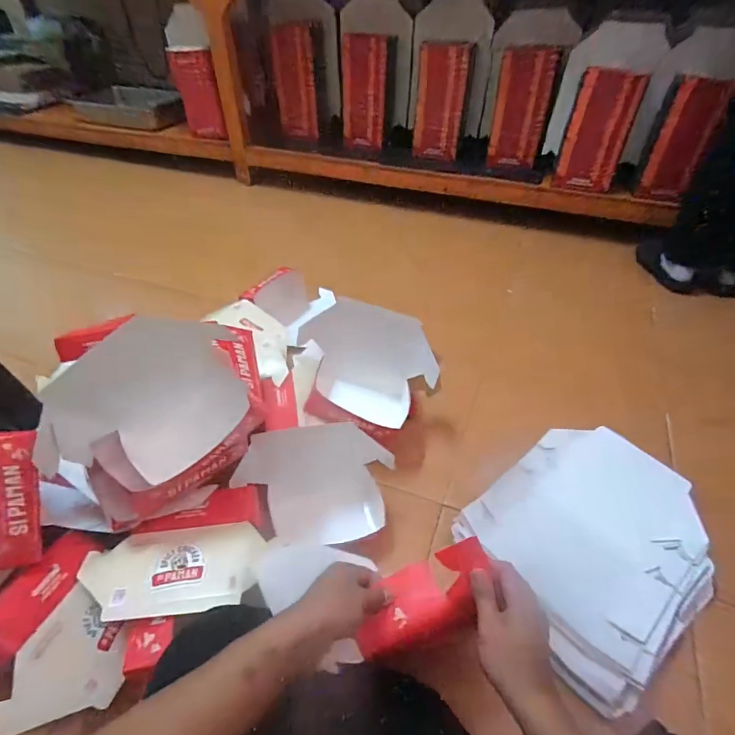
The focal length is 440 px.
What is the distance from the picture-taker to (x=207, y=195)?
1751mm

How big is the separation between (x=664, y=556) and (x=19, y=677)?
3.011 ft

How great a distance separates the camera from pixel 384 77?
178.1 centimetres

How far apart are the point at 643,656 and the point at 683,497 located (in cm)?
26.1

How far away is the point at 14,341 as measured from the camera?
5.153 feet

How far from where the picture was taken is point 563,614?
66.9 centimetres

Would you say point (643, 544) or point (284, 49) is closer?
point (643, 544)

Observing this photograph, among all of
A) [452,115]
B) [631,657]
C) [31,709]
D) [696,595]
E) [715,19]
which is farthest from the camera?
[452,115]

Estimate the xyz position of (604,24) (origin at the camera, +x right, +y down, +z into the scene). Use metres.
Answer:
(0.743, -1.077, 1.367)

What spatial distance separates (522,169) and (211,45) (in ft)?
4.370

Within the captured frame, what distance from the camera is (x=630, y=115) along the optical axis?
4.665ft

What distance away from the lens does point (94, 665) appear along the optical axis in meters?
0.576

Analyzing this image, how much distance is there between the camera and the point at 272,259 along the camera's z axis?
1864 mm

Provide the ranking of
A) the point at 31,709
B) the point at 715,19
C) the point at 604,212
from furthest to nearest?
1. the point at 604,212
2. the point at 715,19
3. the point at 31,709

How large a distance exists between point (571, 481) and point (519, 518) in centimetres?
12.7

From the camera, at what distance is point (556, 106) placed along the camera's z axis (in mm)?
1534

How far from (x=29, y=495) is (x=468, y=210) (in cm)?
175.8

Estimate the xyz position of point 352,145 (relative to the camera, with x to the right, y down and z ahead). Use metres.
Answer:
(-0.069, -1.018, 1.999)

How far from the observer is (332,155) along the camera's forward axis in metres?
2.044

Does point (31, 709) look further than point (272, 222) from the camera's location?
No

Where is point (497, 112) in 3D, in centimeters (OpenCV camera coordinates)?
(51.2, -100.8, 172.0)

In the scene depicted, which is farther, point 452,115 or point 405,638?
point 452,115

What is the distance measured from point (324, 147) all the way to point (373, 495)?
1.807 metres
